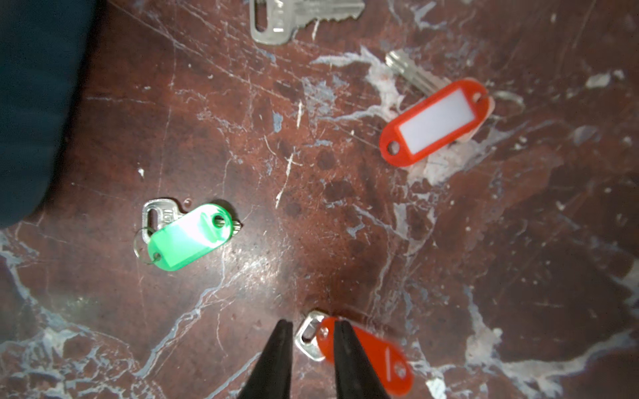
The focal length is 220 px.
The approach depth from the fingertips to the red-tagged key at pixel (x=451, y=114) is about 4.8 cm.
From the fingertips, the distance to the green-tagged key at pixel (x=189, y=237) comes to 7.6 cm.
I need to move sideways to line up with the silver key at pixel (x=422, y=79), and the move is 5.1 cm to the right.
Only counting the approach direction, the silver key at pixel (x=422, y=79) is forward of the fingertip plane by 5.6 cm.
The side-to-side move that centers the gripper on the red-tagged key at pixel (x=451, y=114) is 6.4 cm to the right.
To line the gripper up with the silver key at pixel (x=422, y=79) in its own frame, it must move 8.9 cm up.
